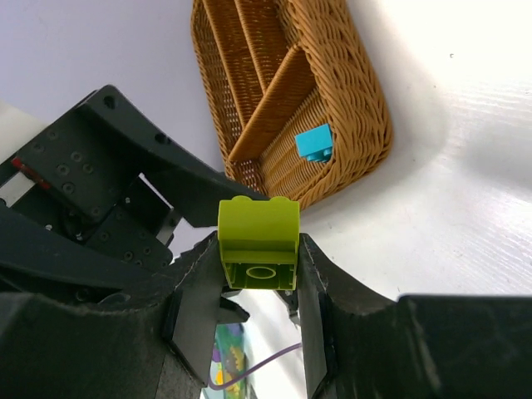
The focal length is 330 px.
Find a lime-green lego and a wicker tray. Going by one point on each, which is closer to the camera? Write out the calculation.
Lime-green lego: at (258, 230), depth ≈ 12.5 cm
Wicker tray: at (285, 66), depth ≈ 30.5 cm
Depths: 12.5 < 30.5
Closer to the camera: lime-green lego
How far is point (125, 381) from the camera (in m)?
0.056
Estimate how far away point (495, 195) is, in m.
0.211
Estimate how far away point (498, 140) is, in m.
0.204
